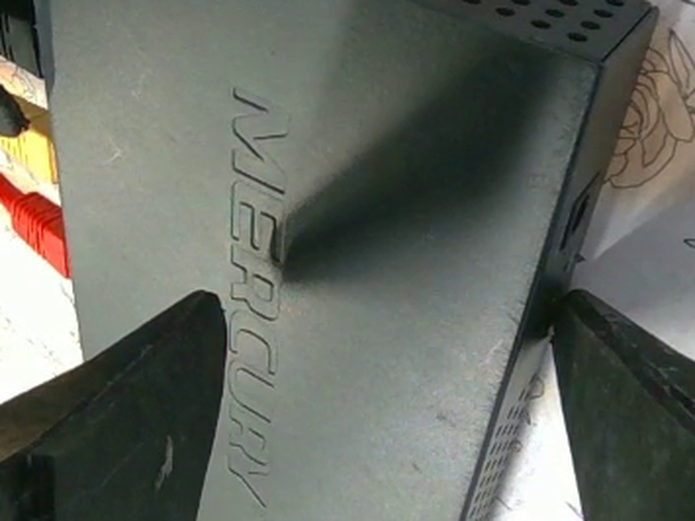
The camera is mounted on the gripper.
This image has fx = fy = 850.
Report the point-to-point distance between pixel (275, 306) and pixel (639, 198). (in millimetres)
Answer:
Looks like 67 mm.
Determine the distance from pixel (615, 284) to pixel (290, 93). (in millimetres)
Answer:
They're about 63 mm apart.
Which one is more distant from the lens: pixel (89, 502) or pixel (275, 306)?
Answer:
Pixel (275, 306) is further away.
